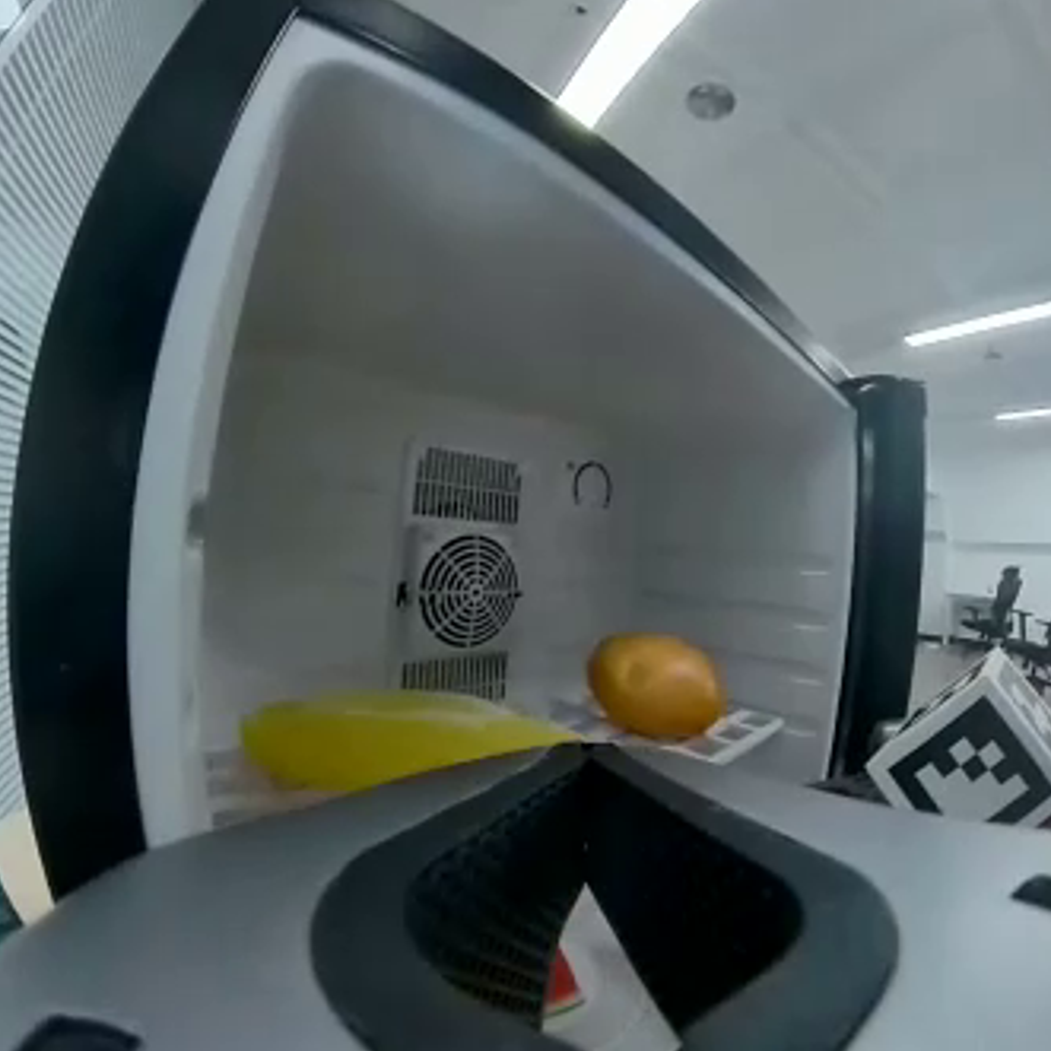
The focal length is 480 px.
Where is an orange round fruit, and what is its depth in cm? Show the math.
Position in the image: (655, 687)
Edge pixels: (592, 687), (722, 687)
Apparent size = 722 − 592 = 130 px
Actual size ≈ 8.4 cm
Depth = focal length × actual size ÷ apparent size = 480 × 8.4 ÷ 130 = 31.0 cm
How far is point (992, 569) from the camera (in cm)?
462.1
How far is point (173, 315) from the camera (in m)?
0.065
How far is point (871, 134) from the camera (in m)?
1.961
